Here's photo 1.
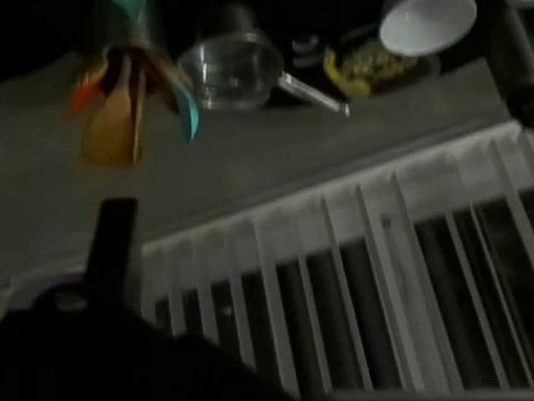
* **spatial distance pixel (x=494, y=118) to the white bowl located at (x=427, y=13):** 1.4 feet
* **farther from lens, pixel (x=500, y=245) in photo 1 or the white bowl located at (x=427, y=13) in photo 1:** Pixel (x=500, y=245) in photo 1
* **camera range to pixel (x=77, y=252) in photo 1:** 6.1 feet
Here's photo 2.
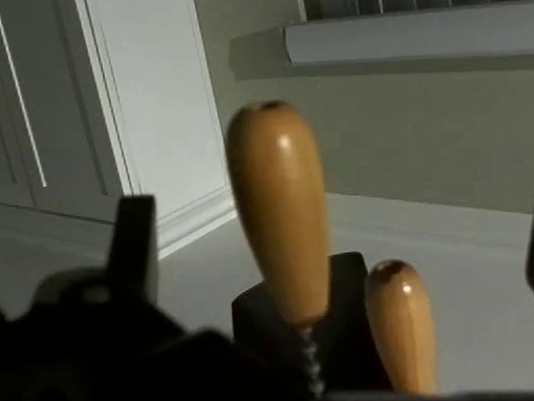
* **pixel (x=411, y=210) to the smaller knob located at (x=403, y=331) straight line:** 5.1 feet
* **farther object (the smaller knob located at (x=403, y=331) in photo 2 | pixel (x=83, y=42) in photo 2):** Pixel (x=83, y=42) in photo 2
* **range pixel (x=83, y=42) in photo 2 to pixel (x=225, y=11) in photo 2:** 1.2 feet
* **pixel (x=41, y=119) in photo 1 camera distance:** 6.6 feet
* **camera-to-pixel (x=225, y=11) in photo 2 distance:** 6.1 feet
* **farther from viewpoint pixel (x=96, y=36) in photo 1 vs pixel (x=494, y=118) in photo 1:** Pixel (x=494, y=118) in photo 1
